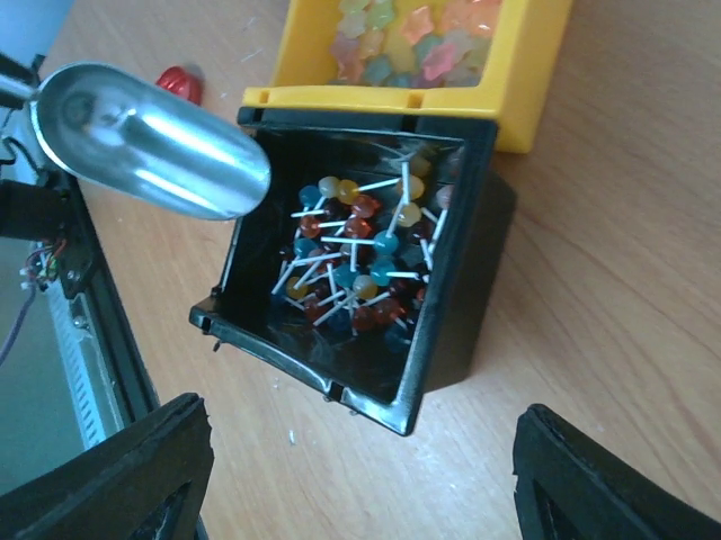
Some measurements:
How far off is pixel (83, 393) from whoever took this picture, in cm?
I'd say 44.7 centimetres.
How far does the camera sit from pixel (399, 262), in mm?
Around 251 millimetres.
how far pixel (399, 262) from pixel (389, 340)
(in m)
It comes to 0.044 metres.
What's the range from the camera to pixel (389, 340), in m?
Roughly 0.242 metres.
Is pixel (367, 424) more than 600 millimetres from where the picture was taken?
nope
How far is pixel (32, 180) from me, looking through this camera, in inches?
Pixel (32, 180) sits about 23.0 inches away.
